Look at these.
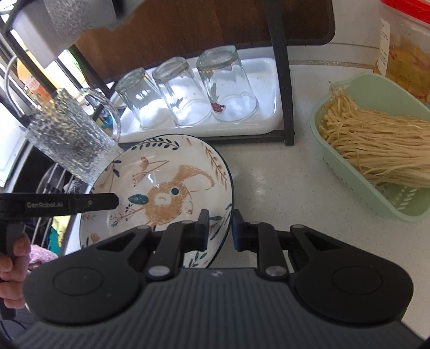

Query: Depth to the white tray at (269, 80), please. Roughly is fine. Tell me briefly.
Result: About 26 cm from the camera.
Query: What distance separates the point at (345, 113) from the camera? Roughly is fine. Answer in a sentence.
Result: Its depth is about 15 cm.
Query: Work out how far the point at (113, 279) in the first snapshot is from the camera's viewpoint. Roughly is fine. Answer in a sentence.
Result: The depth is 5 cm.
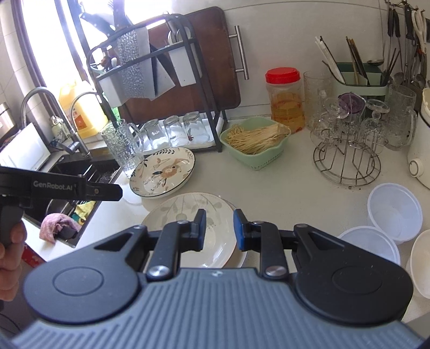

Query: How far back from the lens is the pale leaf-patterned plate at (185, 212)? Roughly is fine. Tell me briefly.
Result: Looks like 36 cm.
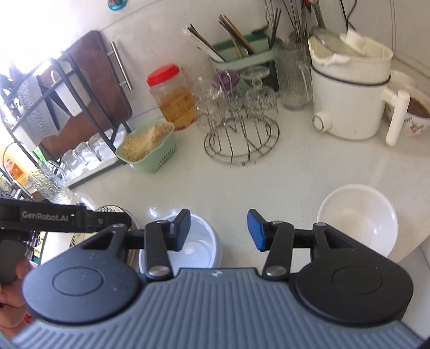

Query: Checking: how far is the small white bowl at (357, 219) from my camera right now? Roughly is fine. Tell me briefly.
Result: About 23 cm from the camera.
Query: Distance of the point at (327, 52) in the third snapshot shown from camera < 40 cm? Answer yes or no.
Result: yes
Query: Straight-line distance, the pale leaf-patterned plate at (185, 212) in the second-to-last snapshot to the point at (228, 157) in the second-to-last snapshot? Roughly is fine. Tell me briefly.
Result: Close to 19 cm.
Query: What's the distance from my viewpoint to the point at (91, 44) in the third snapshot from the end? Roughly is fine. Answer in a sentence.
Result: I'd estimate 22 cm.
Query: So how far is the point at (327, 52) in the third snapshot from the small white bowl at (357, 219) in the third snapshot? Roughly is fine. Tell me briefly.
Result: Just about 26 cm.
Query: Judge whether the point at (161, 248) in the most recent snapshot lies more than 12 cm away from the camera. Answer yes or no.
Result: no
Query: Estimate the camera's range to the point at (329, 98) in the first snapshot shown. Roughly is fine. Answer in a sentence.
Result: It's about 16 cm away.
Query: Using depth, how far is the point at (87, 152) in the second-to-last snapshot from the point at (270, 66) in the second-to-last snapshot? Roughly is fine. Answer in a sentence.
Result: My estimate is 82 cm.
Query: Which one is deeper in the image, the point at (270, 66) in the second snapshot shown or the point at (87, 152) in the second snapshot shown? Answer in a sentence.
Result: The point at (87, 152) in the second snapshot shown is farther.
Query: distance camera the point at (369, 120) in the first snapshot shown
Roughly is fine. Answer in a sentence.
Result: The depth is 13 cm.
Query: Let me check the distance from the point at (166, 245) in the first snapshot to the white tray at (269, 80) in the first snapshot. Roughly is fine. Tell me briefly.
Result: Approximately 26 cm.
